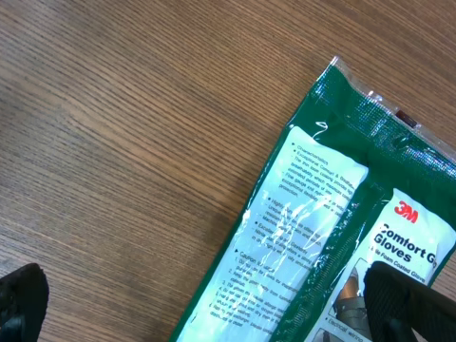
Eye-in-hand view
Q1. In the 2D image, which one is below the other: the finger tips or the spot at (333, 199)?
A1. In the 2D image, the finger tips are below the spot at (333, 199).

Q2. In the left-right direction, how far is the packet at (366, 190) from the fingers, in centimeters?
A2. Seen from the wrist camera, the packet at (366, 190) is offset from the fingertips by 9.4 centimeters to the right.

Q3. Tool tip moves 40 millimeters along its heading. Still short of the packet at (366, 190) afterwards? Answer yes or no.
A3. yes

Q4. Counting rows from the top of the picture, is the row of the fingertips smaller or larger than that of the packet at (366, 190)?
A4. The row number is larger for the fingertips.

